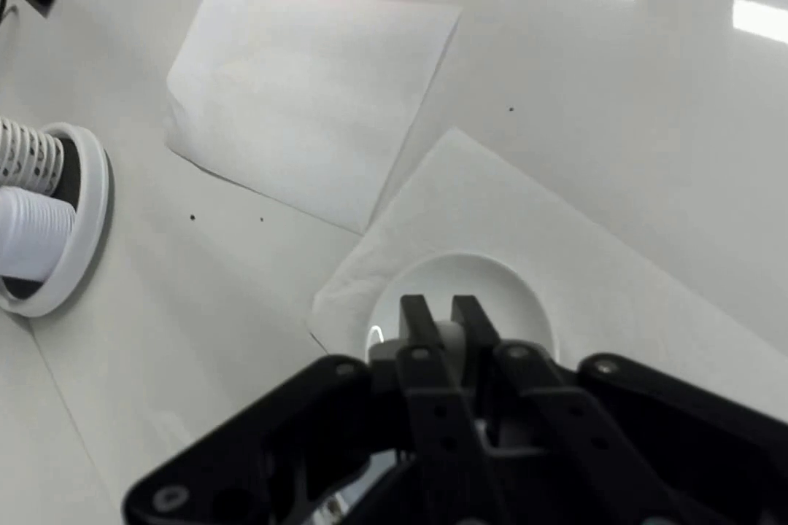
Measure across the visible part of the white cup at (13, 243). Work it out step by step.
Actual size: about 9.3 cm
Opposite edges: (4, 276), (29, 192)
Size in the image = sqrt((29 - 4)^2 + (276 - 192)^2) = 88 px
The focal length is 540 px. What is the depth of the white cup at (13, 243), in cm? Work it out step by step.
Depth = focal length * actual size / size in the image = 540 * 9.3 / 88 = 57.1 cm
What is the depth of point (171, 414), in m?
0.478
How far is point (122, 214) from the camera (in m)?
0.594
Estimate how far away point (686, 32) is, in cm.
29.1
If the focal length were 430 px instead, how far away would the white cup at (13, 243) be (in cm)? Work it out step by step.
Depth = focal length * actual size / size in the image = 430 * 9.3 / 88 = 45.4 cm
